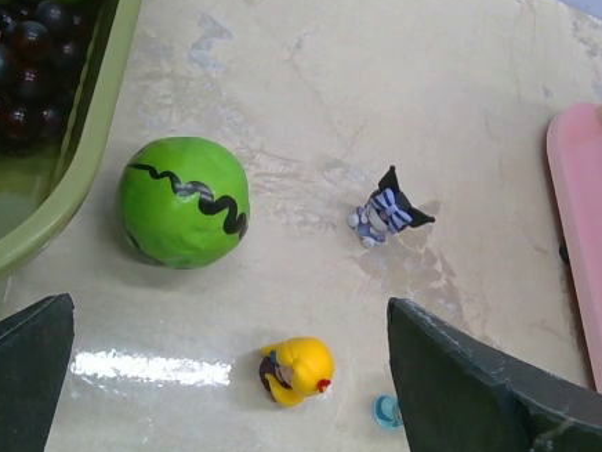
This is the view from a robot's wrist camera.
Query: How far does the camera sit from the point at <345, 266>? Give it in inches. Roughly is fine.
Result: The point at <345, 266> sits about 17 inches away.
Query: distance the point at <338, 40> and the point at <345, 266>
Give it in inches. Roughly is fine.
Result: Straight line: 9 inches.
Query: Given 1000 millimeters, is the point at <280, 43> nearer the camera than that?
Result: Yes
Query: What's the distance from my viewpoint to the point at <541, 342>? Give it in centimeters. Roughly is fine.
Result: About 49 centimeters from the camera.
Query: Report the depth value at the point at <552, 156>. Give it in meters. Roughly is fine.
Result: About 0.57 meters from the camera.
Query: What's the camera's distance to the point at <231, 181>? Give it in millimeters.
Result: It's roughly 308 millimeters from the lens.
